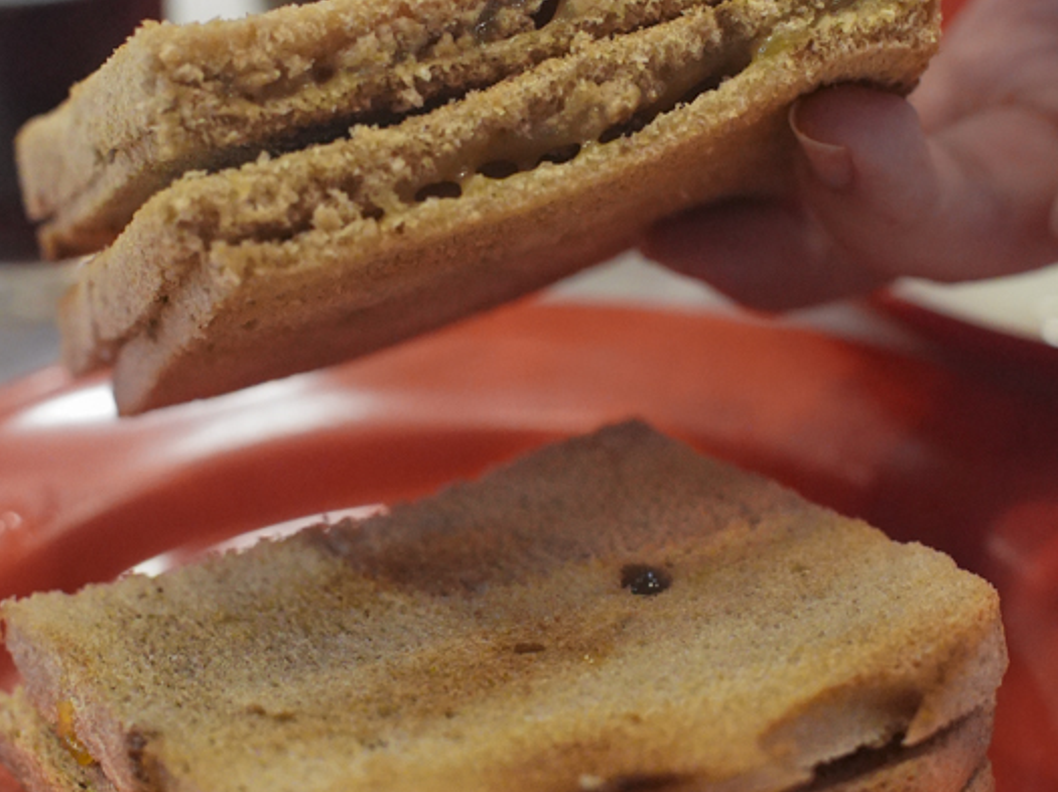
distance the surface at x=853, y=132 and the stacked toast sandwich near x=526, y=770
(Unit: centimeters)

8.8

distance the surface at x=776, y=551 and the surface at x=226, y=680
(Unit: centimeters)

6.2

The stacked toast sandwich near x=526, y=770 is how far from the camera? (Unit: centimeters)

30.6

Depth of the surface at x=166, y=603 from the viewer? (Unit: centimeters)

34.8

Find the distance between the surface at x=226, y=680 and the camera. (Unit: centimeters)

33.3

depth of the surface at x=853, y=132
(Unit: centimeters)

35.5

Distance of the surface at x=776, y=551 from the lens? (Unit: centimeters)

35.1

